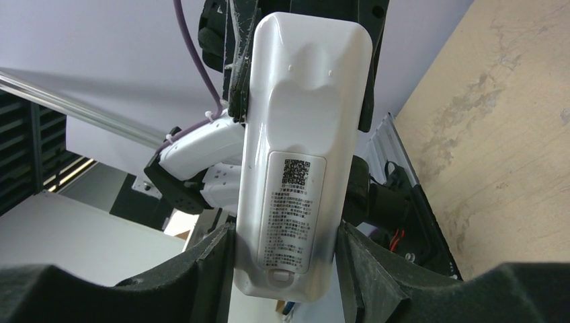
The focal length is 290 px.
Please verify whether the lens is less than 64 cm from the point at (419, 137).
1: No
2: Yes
2
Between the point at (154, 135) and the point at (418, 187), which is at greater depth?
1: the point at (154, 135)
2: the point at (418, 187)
1
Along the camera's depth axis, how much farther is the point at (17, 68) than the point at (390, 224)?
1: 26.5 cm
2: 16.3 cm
1
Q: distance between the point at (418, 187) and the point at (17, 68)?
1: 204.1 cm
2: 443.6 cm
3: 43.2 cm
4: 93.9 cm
4
